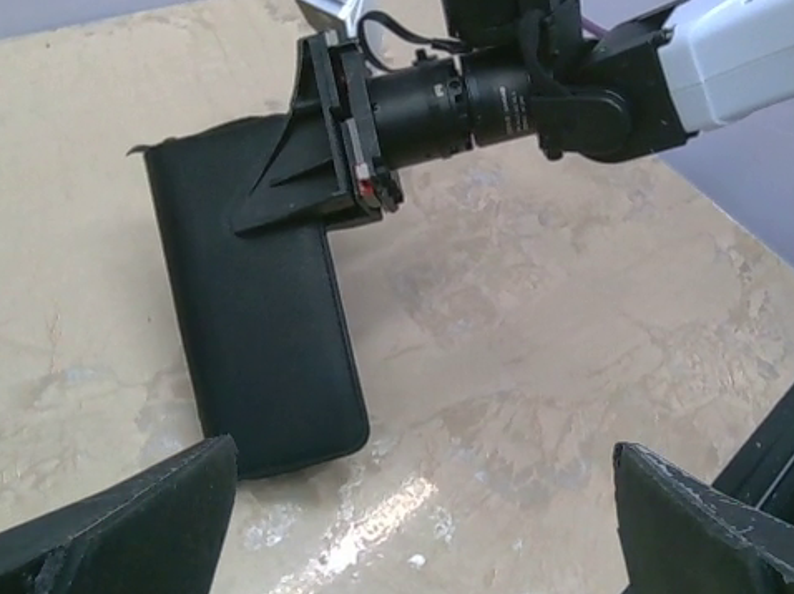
[request] How far in front of the end effector tip, along its axis, is the black case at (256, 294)?
1) 20 centimetres 2) 58 centimetres 3) 34 centimetres
[reply] 1
[request] Which way is the black case from the gripper, left or right?
1) right 2) left
[reply] 2
